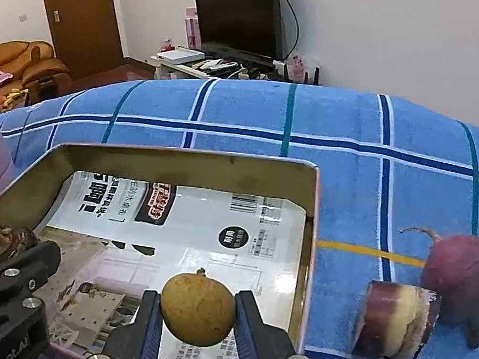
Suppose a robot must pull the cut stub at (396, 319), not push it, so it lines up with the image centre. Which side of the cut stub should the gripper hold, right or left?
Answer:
left
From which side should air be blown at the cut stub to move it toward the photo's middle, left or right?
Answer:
right
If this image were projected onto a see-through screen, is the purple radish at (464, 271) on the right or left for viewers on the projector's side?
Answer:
right
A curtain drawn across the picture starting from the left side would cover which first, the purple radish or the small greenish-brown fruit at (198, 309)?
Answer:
the small greenish-brown fruit
